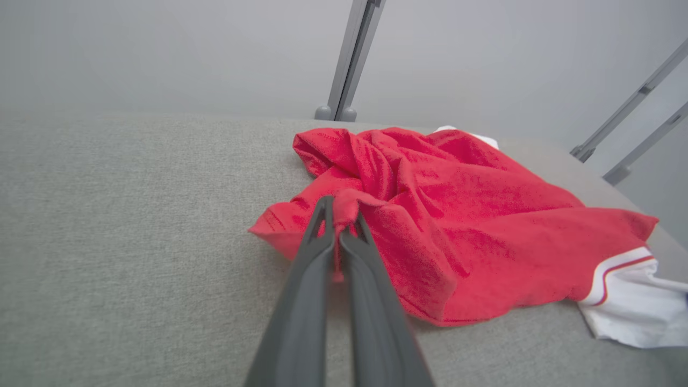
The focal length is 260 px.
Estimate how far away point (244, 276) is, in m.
0.175
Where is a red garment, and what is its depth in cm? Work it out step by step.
Position in the image: (493, 243)
Edge pixels: (304, 163), (589, 291)
Apparent span = √((589 - 304)² + (291 - 163)²) = 312 px
Actual span ≈ 27.6 cm
Distance = focal length · actual span / apparent span = 260 · 27.6 / 312 = 23.0 cm
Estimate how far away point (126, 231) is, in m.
0.177
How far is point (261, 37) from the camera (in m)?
0.500
